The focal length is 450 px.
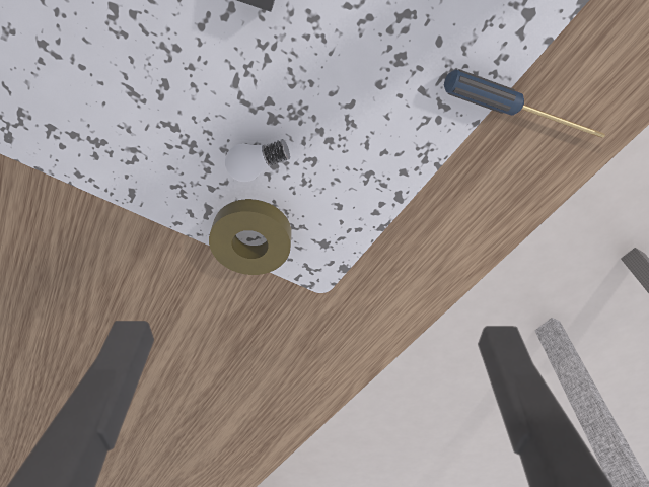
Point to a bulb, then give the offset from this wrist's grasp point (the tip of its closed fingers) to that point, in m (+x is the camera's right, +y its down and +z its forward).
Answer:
(255,159), offset (-0.050, -0.086, 0.222)

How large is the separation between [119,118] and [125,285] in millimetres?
181

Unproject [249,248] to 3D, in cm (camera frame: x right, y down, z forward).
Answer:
(-6.9, 0.4, 41.6)

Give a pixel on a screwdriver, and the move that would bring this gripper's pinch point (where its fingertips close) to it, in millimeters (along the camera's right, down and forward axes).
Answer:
(497, 97), offset (124, -126, 202)

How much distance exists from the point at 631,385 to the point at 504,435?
690mm

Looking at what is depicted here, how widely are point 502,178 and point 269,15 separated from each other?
0.225 metres

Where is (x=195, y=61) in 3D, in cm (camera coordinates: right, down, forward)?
(-9.1, -12.8, 31.5)

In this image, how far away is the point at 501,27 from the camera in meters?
0.304

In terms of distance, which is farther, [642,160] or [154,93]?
[642,160]

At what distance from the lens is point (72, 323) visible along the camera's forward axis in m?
0.484

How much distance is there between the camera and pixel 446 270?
1.451 feet

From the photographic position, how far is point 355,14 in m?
0.297

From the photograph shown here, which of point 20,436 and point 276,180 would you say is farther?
point 20,436

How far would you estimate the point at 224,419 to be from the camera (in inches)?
23.95

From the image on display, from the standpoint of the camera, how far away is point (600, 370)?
2115mm

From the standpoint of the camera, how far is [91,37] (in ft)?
0.998

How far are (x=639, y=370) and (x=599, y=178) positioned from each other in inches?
47.41

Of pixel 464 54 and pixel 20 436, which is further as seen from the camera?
pixel 20 436

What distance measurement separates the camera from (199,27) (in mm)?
301
